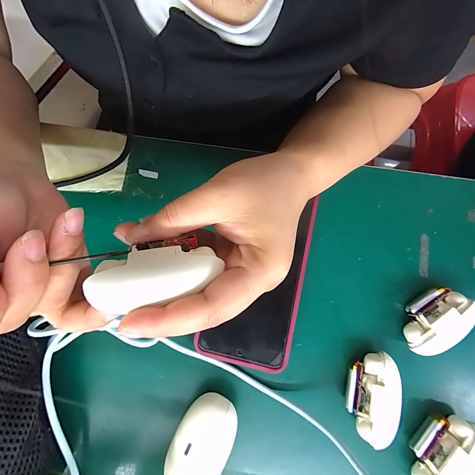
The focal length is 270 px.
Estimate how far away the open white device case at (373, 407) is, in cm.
21.9
